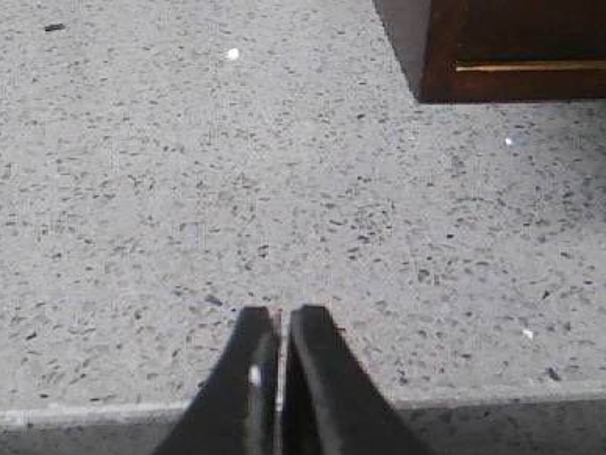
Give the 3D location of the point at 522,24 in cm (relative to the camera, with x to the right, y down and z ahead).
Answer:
(7.2, -6.7, 25.0)

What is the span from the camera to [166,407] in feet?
0.574

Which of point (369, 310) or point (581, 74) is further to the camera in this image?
point (581, 74)

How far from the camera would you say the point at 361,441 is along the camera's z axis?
0.263 ft

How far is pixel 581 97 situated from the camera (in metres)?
0.269

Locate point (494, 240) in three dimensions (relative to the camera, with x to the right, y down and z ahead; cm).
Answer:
(5.3, 0.3, 21.6)

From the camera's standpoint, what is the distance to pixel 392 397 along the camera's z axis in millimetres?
178

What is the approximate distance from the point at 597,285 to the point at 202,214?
10.8 cm

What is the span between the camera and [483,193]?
23.2 cm

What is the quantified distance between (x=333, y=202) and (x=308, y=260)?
25 millimetres

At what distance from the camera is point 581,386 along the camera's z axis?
0.597ft

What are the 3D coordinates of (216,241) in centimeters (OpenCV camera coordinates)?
(-2.4, 0.4, 21.3)

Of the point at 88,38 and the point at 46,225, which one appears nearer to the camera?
the point at 46,225

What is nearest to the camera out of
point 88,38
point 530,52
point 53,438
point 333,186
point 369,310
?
point 53,438

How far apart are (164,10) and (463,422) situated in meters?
0.215

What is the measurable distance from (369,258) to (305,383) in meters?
0.120

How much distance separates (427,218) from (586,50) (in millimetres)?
90

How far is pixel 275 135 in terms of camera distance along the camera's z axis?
0.252 metres

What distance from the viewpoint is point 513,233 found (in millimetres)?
219

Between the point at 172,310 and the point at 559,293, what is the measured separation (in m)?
0.099

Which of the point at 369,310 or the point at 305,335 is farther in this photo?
the point at 369,310

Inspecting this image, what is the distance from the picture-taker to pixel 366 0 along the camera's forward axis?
1.088ft

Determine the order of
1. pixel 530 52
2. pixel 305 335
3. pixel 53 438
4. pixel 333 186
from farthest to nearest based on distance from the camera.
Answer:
pixel 530 52 → pixel 333 186 → pixel 53 438 → pixel 305 335
